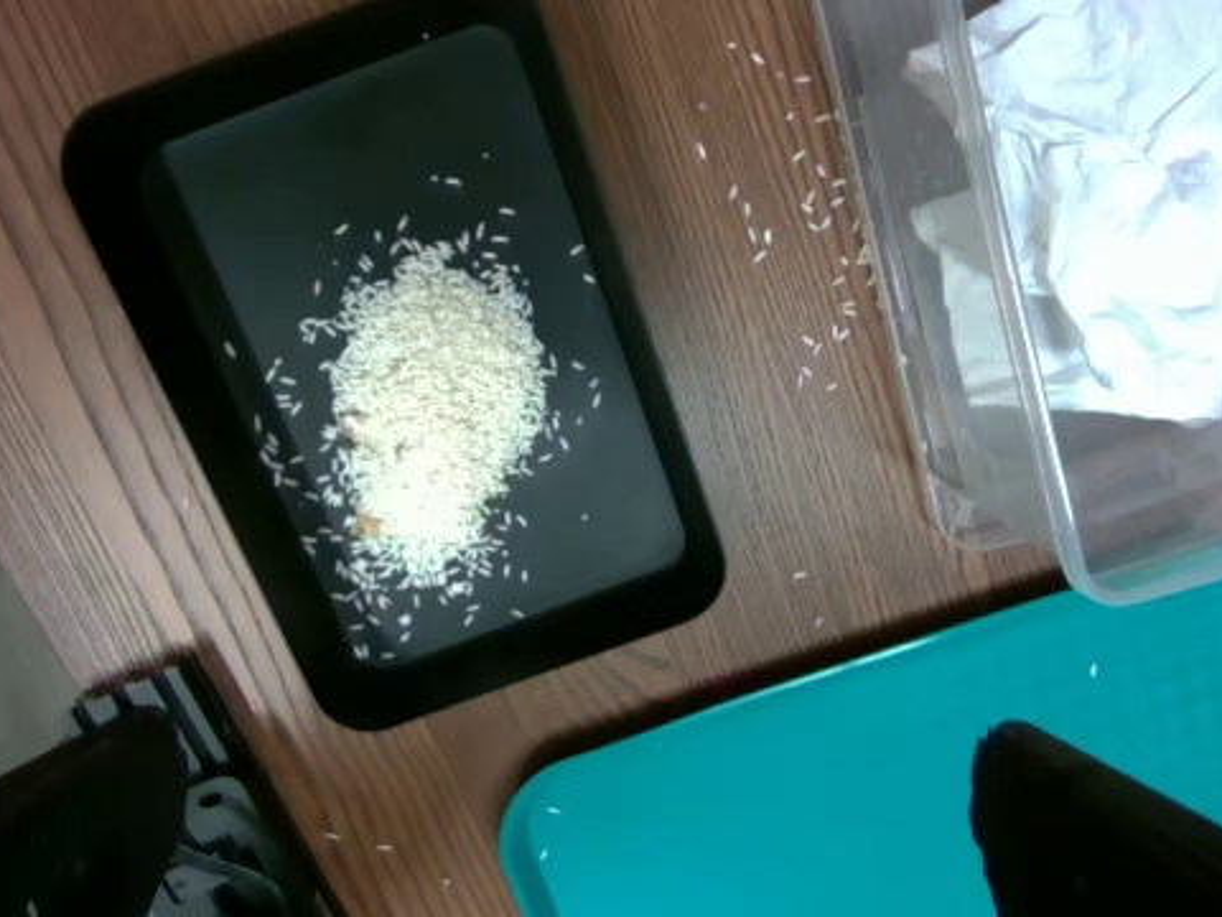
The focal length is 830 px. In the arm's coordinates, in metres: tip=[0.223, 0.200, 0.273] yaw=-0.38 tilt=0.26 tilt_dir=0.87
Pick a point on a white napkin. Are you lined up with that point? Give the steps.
White napkin: at (1167, 276)
Where the gripper would land: (530, 402)
Error right in the picture ≈ 0.253 m
Error up in the picture ≈ 0.060 m
Picture right, in the arm's axes = (cos(yaw), sin(yaw)) = (cos(-0.38), sin(-0.38)) = (0.929, -0.371)
Picture up, in the arm's axes = (-sin(yaw), cos(yaw)) = (0.371, 0.929)
Move = error right × picture right + error up × picture up = 0.253 × (0.929, -0.371) + 0.060 × (0.371, 0.929) = (0.257, -0.038) m
Target = tip + move = (0.223, 0.200) + (0.257, -0.038) = (0.480, 0.162) m
Length of the move = √(0.257² + (-0.038)²) = 0.260 m
Lined up (within 0.02 m)? 0.260 ≥ 0.02, so no
